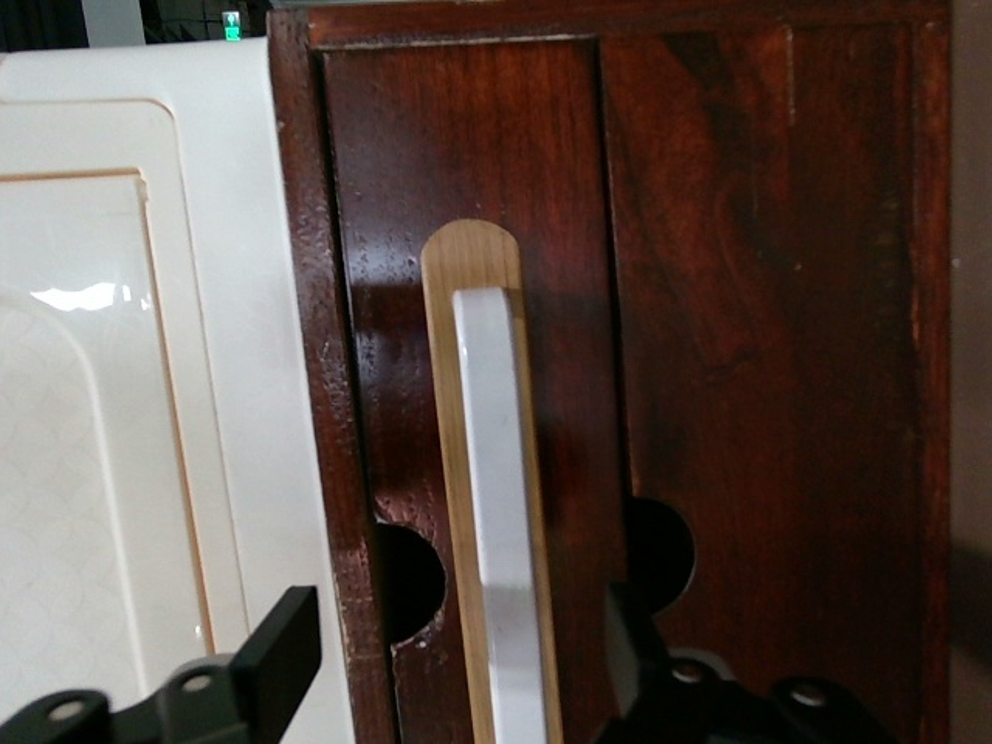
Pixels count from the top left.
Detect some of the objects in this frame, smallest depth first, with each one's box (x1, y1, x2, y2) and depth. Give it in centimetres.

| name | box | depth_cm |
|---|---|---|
| white panel | [0, 39, 353, 744] | 16.9 |
| white and wooden handle | [422, 220, 561, 744] | 17.6 |
| dark brown wooden cabinet | [270, 0, 949, 744] | 18.3 |

